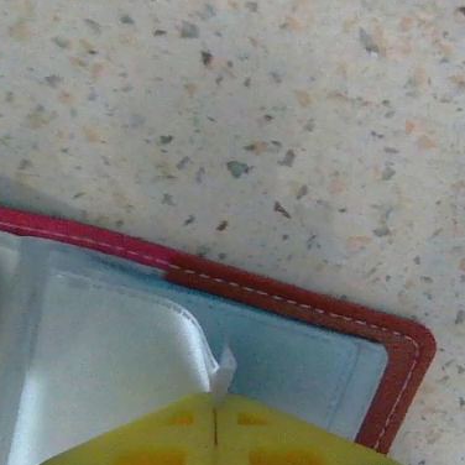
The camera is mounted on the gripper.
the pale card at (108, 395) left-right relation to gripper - left
